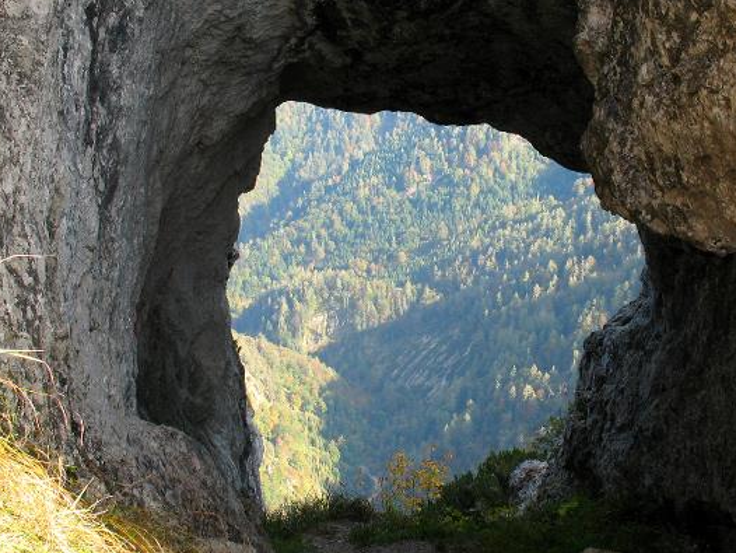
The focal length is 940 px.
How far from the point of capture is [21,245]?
768 centimetres

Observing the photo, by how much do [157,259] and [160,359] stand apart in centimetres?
178

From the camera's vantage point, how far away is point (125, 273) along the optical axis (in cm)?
1028

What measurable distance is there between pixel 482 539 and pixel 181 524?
7964 mm

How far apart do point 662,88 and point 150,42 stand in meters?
5.61

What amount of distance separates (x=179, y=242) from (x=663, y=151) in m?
10.1

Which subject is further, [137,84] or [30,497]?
[137,84]

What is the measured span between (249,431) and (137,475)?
37.7ft

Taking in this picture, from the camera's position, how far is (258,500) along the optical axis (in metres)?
18.7

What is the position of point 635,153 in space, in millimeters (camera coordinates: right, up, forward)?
(2336, 1075, 8049)

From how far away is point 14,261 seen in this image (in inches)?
298

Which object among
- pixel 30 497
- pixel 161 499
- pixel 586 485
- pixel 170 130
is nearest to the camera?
pixel 30 497

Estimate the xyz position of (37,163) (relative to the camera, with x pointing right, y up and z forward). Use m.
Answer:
(-2.74, 0.94, 8.04)

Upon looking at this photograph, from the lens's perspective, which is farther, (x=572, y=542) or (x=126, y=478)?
(x=572, y=542)

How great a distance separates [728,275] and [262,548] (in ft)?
23.4

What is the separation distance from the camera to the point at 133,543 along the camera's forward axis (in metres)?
6.12

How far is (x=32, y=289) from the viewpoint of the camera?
7.76 metres

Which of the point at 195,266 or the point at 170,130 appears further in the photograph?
the point at 195,266

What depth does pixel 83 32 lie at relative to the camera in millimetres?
9017

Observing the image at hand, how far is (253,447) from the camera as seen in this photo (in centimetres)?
1981

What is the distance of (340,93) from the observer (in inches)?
618

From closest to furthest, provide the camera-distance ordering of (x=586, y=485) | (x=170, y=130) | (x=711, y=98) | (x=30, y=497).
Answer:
1. (x=30, y=497)
2. (x=711, y=98)
3. (x=170, y=130)
4. (x=586, y=485)

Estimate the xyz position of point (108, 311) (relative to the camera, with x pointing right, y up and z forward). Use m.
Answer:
(-2.60, -0.35, 9.67)
